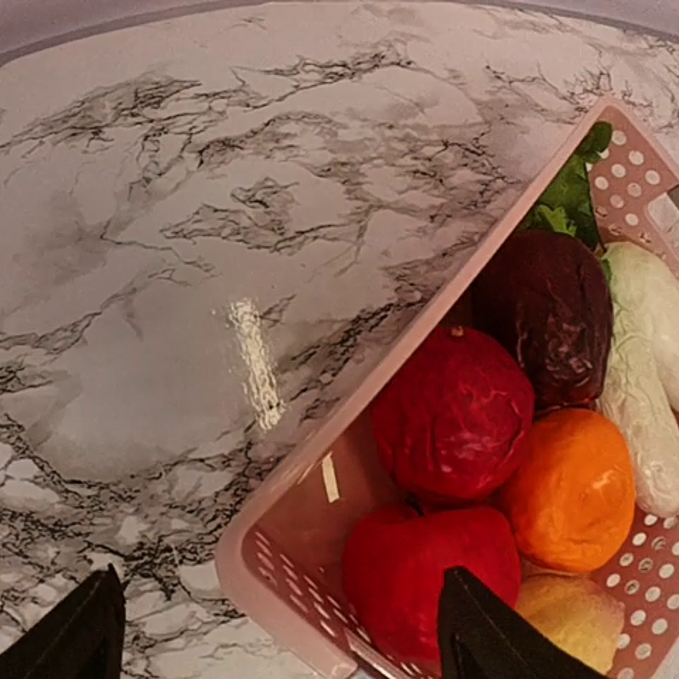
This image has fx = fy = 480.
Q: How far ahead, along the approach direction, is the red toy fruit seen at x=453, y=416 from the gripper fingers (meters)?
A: 0.073 meters
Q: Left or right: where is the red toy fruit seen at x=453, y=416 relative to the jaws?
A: right
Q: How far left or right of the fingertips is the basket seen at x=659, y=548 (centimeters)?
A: 21.3 centimeters right
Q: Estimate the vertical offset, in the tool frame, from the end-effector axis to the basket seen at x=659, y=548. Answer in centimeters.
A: 9.3 centimeters down
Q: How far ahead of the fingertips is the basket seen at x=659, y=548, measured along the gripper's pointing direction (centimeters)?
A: 6.5 centimeters
